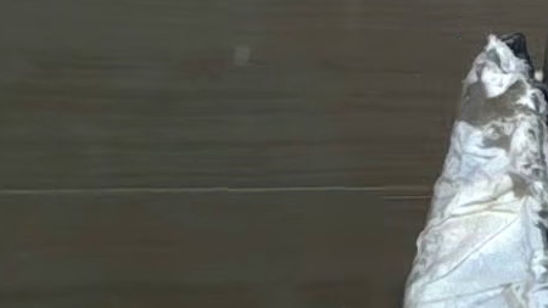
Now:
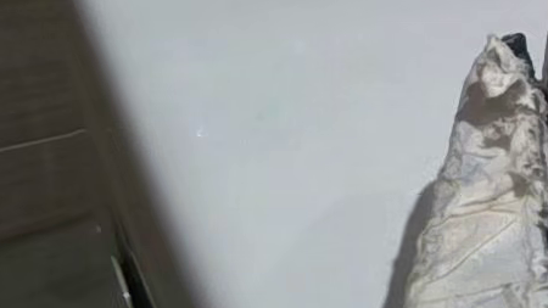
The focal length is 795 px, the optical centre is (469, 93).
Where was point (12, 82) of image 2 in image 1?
[376, 143]
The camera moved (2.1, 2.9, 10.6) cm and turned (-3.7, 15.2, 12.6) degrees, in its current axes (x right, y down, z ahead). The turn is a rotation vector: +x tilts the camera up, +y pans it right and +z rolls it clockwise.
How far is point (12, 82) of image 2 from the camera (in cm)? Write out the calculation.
Same point in image 1: (376, 143)
Lens distortion: too large to triangulate
Estimated depth ≈ 32.2 cm
